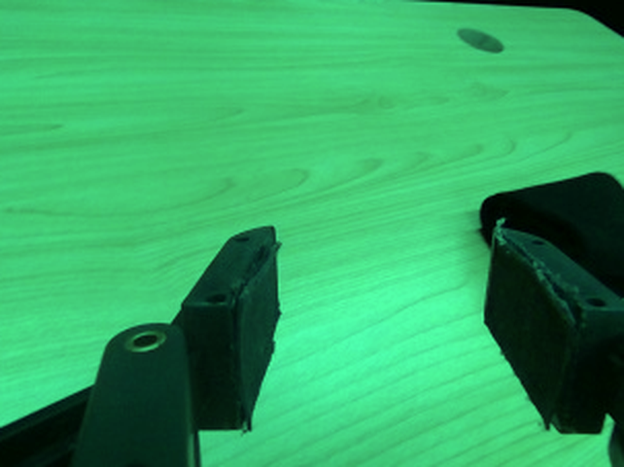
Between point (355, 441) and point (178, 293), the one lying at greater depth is point (178, 293).
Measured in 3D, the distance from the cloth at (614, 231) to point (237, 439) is 0.188 m.
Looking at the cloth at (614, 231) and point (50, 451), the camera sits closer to point (50, 451).
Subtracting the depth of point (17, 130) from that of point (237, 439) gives -0.081 m.
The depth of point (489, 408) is 0.176 m.
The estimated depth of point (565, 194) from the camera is 0.219 m.
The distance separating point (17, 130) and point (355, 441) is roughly 0.221 m.
